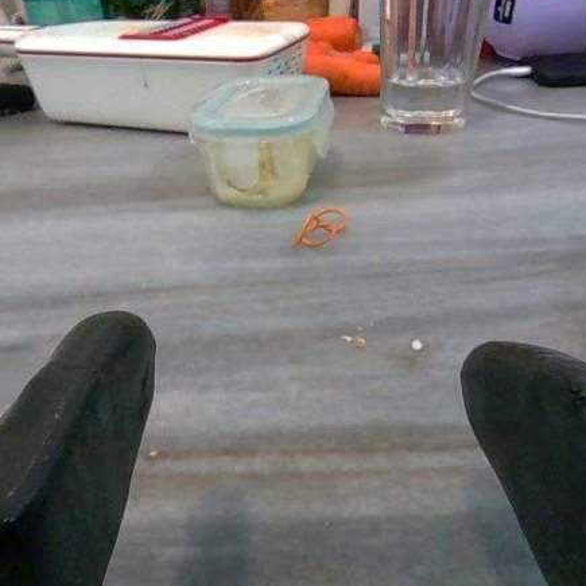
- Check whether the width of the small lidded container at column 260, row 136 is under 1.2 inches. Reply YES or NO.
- NO
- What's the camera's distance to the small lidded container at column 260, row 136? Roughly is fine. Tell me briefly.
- The small lidded container at column 260, row 136 appears at a camera distance of 25 centimetres.
